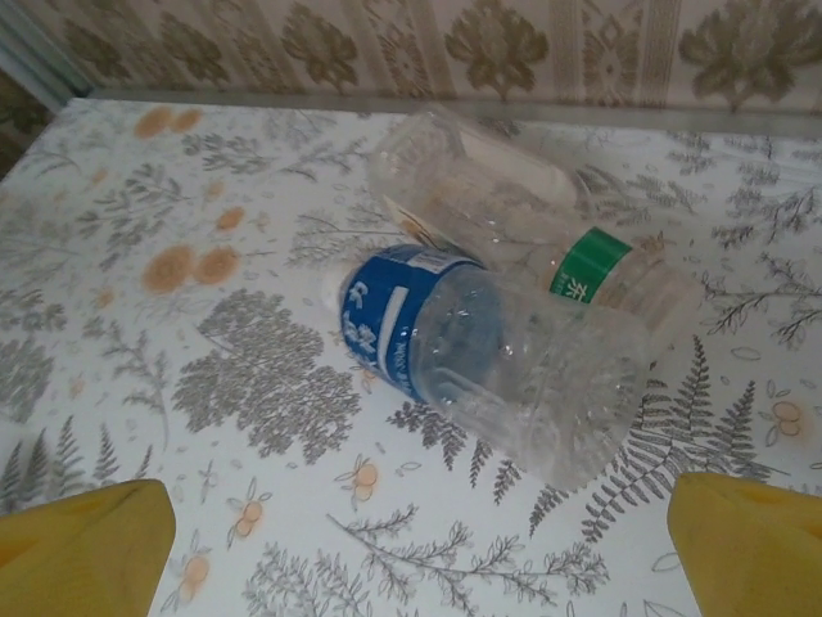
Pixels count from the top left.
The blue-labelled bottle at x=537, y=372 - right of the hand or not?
yep
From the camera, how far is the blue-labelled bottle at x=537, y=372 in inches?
7.3 inches
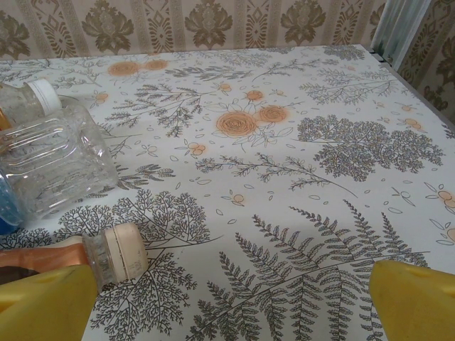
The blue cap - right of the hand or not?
nope
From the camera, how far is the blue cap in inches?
6.7 inches
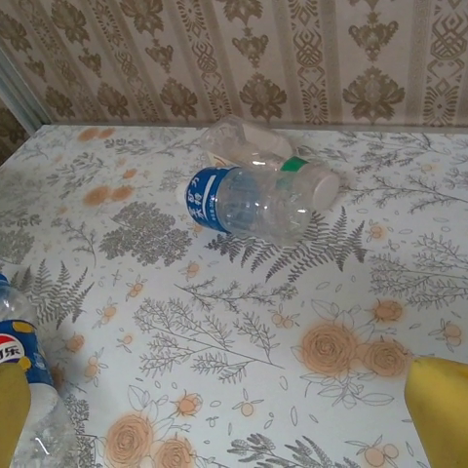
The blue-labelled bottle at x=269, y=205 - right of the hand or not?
yep
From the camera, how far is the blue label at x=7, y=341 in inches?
12.8 inches
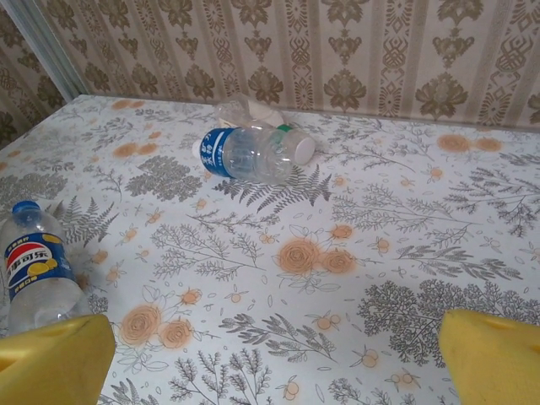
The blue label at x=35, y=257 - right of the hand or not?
nope
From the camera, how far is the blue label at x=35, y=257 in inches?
12.8 inches
